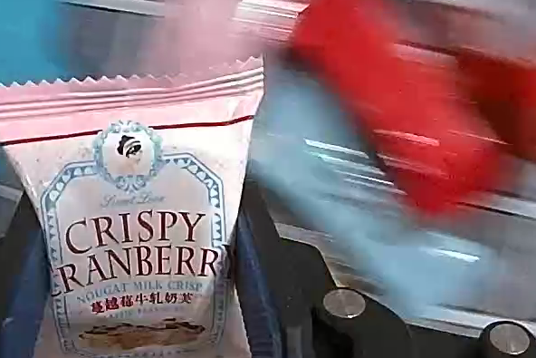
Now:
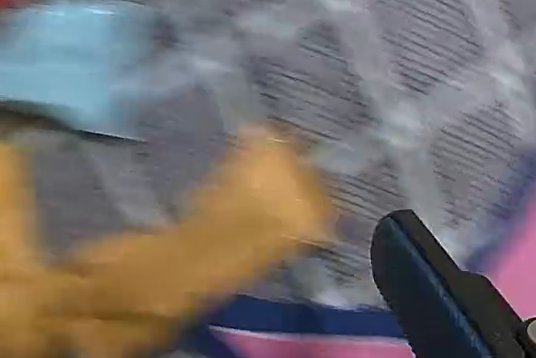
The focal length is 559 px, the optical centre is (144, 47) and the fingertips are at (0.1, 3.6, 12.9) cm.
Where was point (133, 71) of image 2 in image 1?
[452, 306]
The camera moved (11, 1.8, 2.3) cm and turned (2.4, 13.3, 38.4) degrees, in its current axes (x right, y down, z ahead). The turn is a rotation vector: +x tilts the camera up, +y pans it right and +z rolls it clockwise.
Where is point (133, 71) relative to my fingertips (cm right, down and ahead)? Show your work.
Same point in image 1: (452, 306)
Lens distortion: too large to triangulate
Depth by eye ~ 16.6 cm
Right of the camera = (x - centre x) * depth / focal length = (133 - 144) * 16.6 / 559 = -0.3 cm
Down from the camera = (y - centre y) * depth / focal length = (71 - 47) * 16.6 / 559 = 0.7 cm
Offset = (right, down, depth) - fingertips = (-0.3, 0.7, 16.6) - (0.1, 3.6, 12.9) = (-0.4, -2.9, 3.7) cm
Would the fingertips close on that exact spot? no
